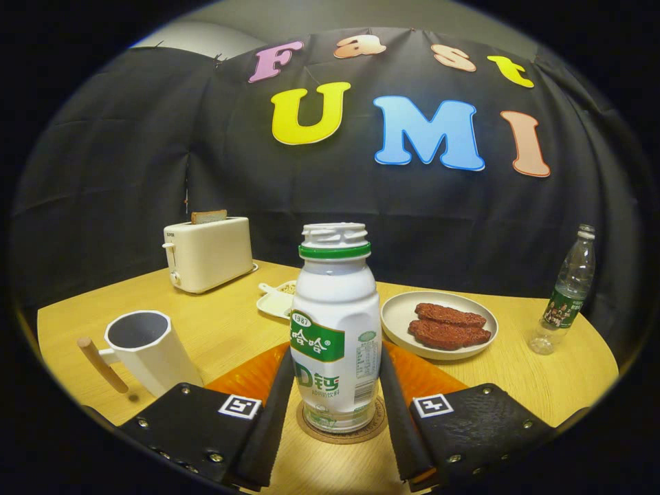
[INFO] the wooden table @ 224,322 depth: 0.350 metres
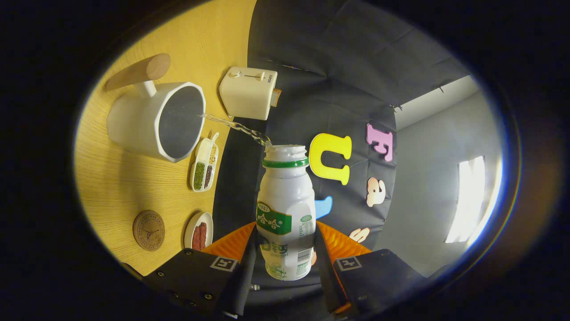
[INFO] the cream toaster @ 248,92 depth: 0.421 metres
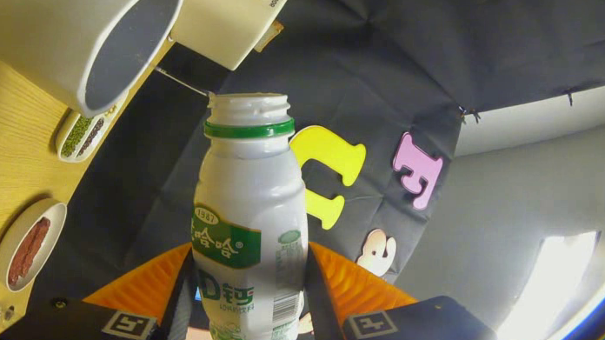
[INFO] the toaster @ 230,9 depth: 0.413 metres
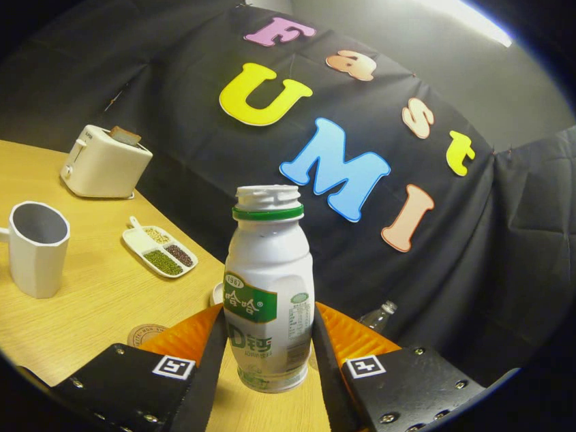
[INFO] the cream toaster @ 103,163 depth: 0.427 metres
